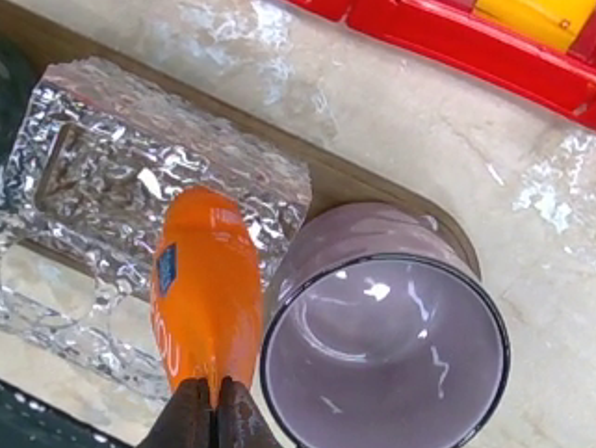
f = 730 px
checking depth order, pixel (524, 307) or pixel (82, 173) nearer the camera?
Pixel (82, 173).
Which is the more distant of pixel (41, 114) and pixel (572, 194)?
Pixel (572, 194).
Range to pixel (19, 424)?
39.0 centimeters.
